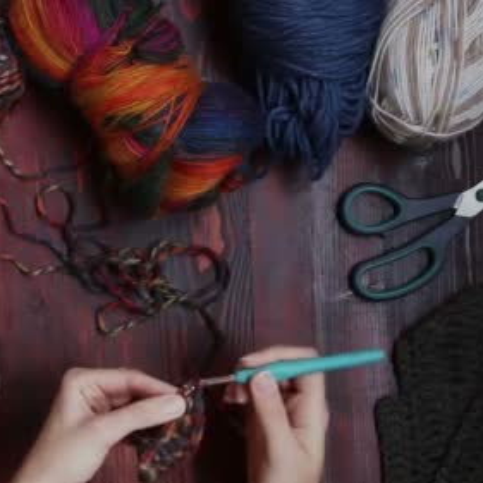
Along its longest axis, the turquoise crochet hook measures 13 centimeters.
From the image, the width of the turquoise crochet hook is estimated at 1 centimeter.
